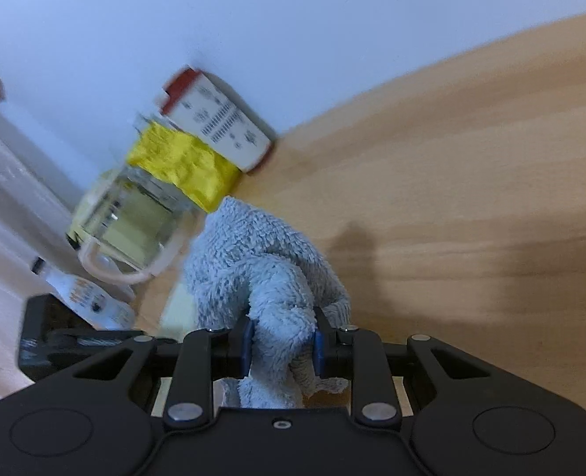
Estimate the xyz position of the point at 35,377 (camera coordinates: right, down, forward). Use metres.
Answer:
(-0.195, 0.107, 0.175)

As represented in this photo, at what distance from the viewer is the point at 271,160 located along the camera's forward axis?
475mm

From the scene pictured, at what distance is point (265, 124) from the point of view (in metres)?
0.503

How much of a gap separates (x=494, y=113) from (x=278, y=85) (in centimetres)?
30.8

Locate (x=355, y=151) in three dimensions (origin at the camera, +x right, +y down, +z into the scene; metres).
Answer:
(0.061, -0.084, 0.308)

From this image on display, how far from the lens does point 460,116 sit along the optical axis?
217mm

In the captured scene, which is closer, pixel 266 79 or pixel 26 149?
pixel 266 79

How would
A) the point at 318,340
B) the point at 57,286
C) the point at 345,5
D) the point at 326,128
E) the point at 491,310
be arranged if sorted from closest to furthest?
the point at 318,340, the point at 491,310, the point at 345,5, the point at 326,128, the point at 57,286

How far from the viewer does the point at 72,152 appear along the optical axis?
0.962 meters

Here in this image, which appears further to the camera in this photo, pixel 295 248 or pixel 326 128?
pixel 326 128

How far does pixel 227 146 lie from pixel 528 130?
400 millimetres

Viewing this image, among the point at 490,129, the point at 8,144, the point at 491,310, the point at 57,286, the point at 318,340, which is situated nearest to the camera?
the point at 318,340

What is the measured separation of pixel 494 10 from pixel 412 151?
17.5 centimetres

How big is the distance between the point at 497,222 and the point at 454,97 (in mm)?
141

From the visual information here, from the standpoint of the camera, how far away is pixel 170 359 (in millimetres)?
82

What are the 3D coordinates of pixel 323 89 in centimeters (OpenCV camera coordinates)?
(4.1, -19.3, 39.4)

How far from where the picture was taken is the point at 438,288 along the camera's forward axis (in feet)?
0.523

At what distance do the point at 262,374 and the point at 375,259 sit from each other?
0.405ft

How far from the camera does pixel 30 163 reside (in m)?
0.883

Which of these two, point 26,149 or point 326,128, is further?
point 26,149

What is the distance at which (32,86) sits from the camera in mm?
650

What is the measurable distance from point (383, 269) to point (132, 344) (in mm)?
155

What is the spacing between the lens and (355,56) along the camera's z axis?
0.330 metres
